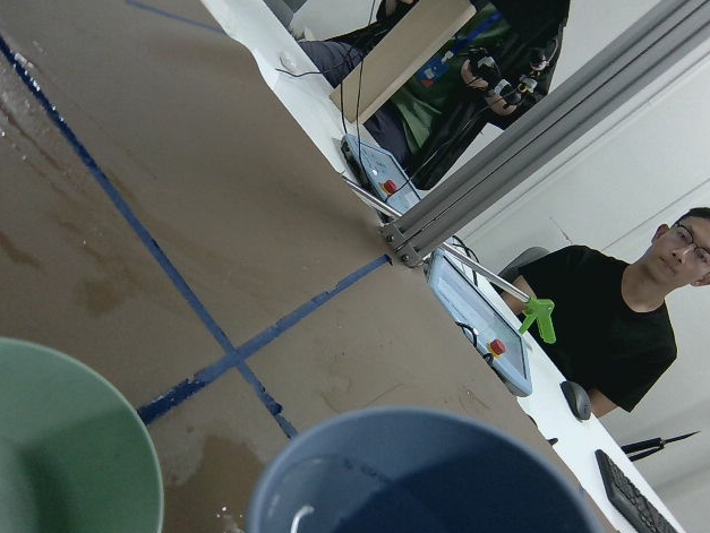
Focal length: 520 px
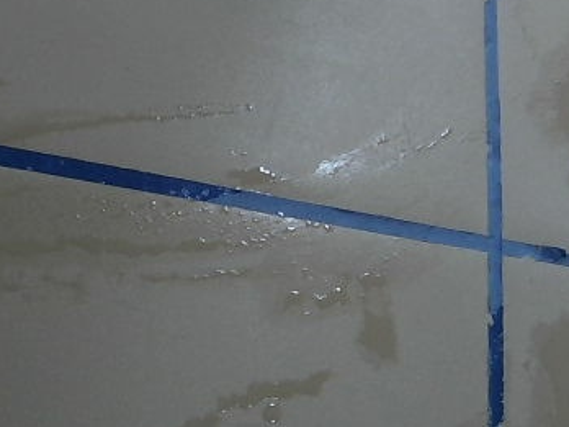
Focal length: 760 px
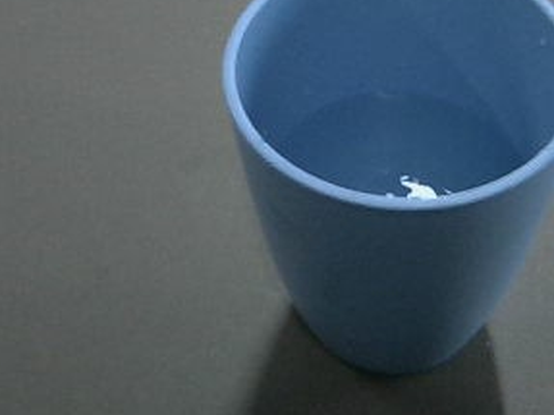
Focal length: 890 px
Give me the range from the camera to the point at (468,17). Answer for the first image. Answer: It's 1.23 meters away.
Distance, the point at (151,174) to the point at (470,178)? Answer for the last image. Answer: Close to 0.11 meters.
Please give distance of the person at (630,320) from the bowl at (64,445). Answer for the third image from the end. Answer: Best guess: 1.54 meters.
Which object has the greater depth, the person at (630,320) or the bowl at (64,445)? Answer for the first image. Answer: It would be the person.
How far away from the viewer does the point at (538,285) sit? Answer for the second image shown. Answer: 0.46 meters, roughly.
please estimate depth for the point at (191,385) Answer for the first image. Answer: That's 0.32 meters.
